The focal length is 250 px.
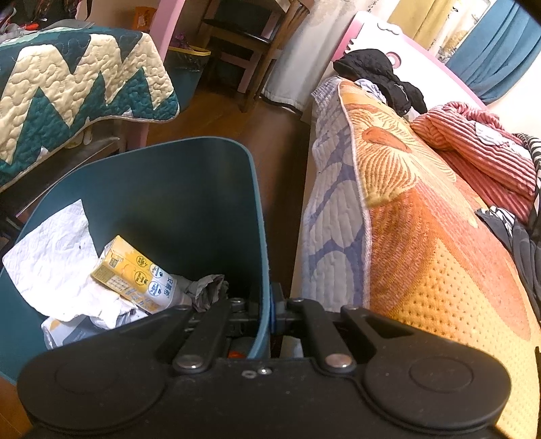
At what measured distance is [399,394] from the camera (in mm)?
38

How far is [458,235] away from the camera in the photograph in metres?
0.146

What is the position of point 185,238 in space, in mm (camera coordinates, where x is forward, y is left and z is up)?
(248, 81, -9)

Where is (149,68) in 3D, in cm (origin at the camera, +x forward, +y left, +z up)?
(43.1, 25.7, 35.8)

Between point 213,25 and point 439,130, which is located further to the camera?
point 213,25

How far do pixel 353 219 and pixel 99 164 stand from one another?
0.244 m

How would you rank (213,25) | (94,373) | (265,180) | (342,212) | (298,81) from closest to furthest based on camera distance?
1. (94,373)
2. (342,212)
3. (265,180)
4. (213,25)
5. (298,81)

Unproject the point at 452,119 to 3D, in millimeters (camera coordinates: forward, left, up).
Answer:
(408, -421, 249)

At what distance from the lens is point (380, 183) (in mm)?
210

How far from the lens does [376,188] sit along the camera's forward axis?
210 mm

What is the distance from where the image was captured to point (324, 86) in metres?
1.052

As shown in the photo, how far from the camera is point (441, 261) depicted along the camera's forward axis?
123 mm

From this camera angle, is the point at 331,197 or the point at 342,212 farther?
the point at 331,197

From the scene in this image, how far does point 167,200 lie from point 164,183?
0.018 m

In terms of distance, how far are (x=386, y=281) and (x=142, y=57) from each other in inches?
23.06

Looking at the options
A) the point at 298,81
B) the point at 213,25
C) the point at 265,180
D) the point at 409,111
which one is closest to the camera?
the point at 265,180

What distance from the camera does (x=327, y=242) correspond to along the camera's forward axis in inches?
9.74

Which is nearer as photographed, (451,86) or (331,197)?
(331,197)

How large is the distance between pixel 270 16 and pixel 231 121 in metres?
0.857

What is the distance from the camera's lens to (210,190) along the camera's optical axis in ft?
0.687

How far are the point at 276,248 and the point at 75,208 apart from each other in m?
0.500

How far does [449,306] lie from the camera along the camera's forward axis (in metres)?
0.101

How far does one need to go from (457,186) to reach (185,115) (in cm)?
102.0
